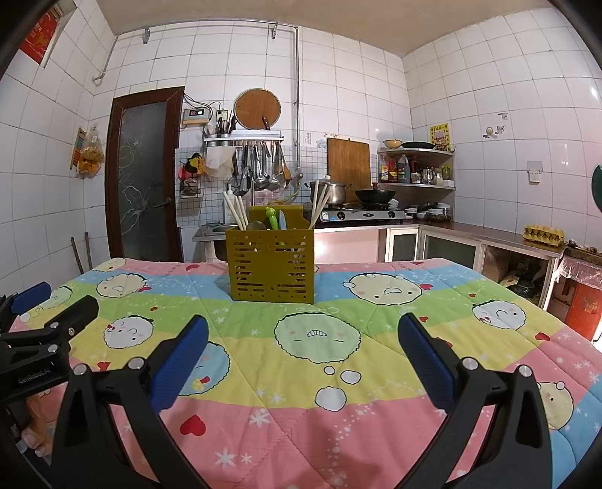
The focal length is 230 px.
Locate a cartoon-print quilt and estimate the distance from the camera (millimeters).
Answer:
(339, 361), 240 millimeters

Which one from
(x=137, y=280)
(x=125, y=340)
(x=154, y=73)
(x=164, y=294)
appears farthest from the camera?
(x=154, y=73)

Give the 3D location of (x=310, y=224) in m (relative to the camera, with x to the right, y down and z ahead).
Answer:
(0.015, -0.042, 0.436)

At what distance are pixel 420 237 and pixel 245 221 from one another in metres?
1.518

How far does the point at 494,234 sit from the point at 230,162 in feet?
6.250

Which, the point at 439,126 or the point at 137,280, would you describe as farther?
the point at 439,126

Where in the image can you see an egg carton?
(544, 235)

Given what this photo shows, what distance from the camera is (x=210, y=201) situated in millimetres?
1613

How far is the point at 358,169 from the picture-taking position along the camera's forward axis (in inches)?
76.92

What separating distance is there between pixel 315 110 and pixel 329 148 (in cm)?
36.2

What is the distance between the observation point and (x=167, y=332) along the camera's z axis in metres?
0.284

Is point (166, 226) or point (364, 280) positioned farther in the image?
point (166, 226)

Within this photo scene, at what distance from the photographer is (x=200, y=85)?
1.380m

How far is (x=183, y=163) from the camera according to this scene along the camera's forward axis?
4.876 feet

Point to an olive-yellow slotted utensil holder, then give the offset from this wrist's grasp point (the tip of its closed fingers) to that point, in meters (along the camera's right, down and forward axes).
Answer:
(272, 265), offset (-0.052, -0.004, 0.263)

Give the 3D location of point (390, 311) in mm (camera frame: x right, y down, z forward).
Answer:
(139, 102, 337)

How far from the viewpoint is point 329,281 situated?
1.557ft

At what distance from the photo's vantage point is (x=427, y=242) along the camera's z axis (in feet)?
5.073

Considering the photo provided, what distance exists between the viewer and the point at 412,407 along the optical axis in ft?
0.514

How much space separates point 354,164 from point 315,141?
1.342 feet
